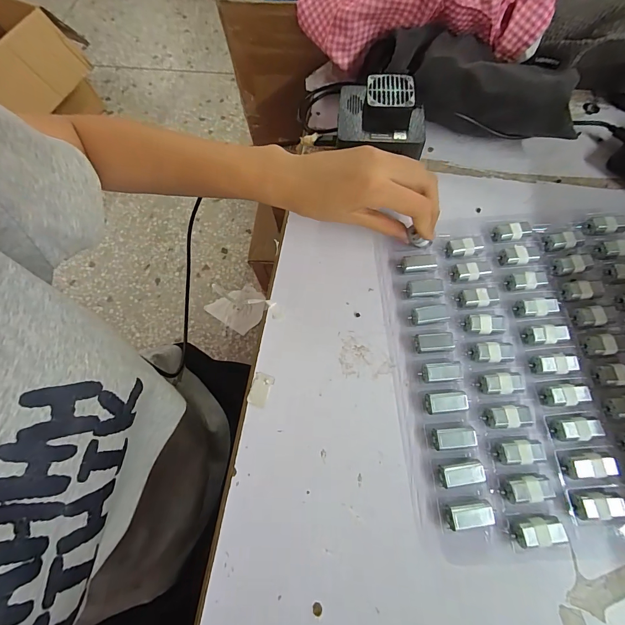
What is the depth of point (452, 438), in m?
0.234
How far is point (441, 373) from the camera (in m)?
0.251
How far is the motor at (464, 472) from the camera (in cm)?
23.1
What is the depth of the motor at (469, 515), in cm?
22.1
